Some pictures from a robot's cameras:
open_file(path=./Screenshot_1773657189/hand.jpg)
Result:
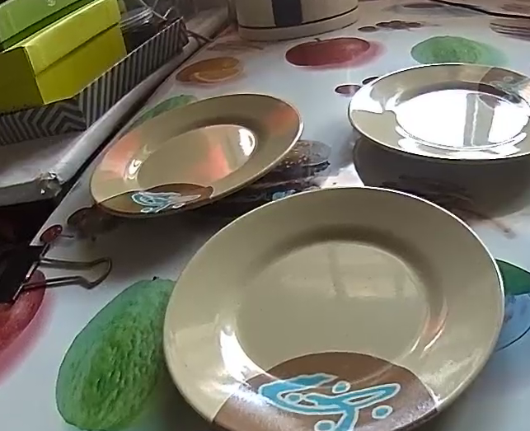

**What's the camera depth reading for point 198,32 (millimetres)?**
684 mm.

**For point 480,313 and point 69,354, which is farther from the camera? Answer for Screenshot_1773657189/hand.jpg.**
Point 69,354.

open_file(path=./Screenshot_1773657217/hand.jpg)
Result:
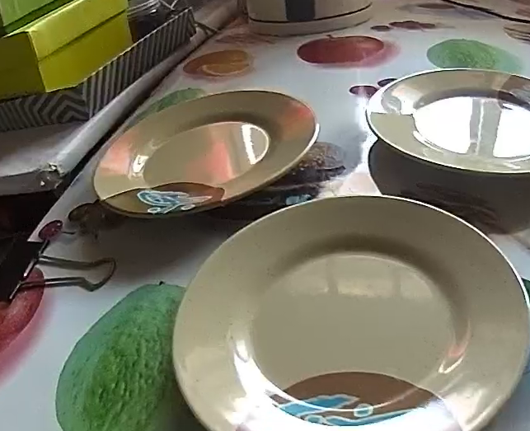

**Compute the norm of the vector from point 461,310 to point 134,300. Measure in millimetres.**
160 mm.

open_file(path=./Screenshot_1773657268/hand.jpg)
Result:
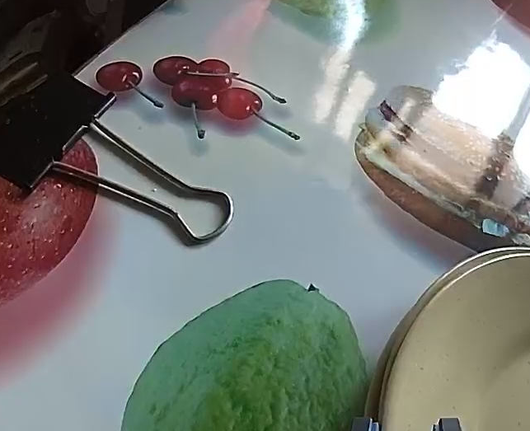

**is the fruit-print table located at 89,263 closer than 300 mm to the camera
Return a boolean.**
True

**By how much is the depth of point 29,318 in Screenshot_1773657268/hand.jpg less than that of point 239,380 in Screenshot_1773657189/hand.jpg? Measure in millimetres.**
56 mm.

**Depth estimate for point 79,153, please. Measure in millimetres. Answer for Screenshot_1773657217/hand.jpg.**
437 mm.

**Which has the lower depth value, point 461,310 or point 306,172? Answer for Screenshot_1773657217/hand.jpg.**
Point 461,310.

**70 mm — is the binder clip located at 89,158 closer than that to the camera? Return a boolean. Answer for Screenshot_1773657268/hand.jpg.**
False

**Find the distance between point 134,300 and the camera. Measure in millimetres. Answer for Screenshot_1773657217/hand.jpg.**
253 mm.

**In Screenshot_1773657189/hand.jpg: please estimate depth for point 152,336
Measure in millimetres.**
239 mm.

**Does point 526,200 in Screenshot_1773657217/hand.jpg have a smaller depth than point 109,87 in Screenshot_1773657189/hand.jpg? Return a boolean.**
True

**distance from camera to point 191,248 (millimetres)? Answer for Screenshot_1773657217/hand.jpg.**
274 mm.

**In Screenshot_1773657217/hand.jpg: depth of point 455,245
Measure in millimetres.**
221 mm.

